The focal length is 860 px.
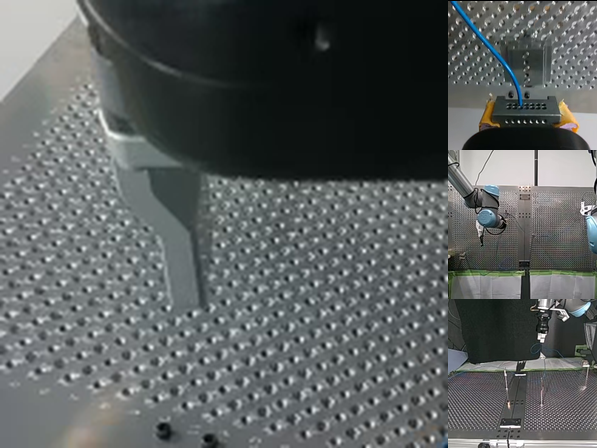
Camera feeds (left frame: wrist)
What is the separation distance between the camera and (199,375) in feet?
1.92

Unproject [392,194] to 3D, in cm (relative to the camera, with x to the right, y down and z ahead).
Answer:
(14.9, -2.7, 75.3)

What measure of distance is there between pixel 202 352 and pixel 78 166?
234 mm

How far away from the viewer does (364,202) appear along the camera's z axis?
2.432 feet

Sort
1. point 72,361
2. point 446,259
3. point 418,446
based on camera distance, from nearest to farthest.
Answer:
point 418,446 < point 72,361 < point 446,259

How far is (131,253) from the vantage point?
67.3 cm

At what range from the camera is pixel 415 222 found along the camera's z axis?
2.381ft

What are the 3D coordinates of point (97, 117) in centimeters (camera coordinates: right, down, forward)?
(-11.6, -9.8, 81.2)

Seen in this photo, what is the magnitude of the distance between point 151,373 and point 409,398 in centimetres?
17.7

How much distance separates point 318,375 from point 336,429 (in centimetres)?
4.6

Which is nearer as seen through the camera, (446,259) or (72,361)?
(72,361)

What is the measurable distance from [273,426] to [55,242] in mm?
233

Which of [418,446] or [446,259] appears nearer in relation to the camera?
[418,446]

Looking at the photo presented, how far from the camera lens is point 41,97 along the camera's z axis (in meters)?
0.83

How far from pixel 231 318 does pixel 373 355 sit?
0.11 metres

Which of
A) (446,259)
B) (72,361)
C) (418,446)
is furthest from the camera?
(446,259)

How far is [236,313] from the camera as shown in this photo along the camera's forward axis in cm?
63.1

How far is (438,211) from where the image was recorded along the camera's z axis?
2.432 ft

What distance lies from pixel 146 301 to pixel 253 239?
11.0 cm

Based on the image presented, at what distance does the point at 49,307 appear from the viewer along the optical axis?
2.046 ft

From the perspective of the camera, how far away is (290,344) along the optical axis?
611 mm

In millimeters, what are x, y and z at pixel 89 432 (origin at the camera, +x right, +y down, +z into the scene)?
(-84, 131, 545)
